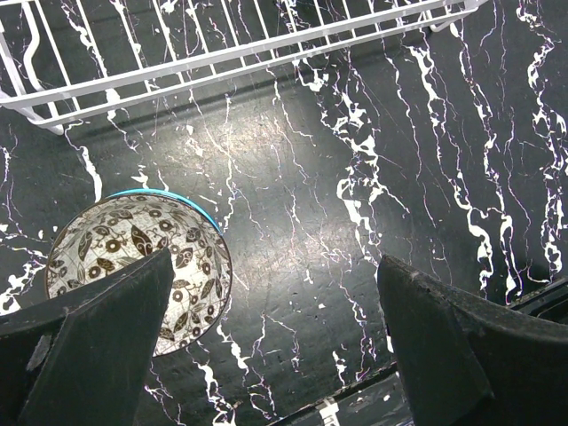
1. Along the gripper's pointing direction, would the dish rack at (300,40) lie beyond a 10 centimetres advance? Reply YES or NO.
YES
2. Is the dish rack at (300,40) positioned to the left or right of the gripper in this frame?
right
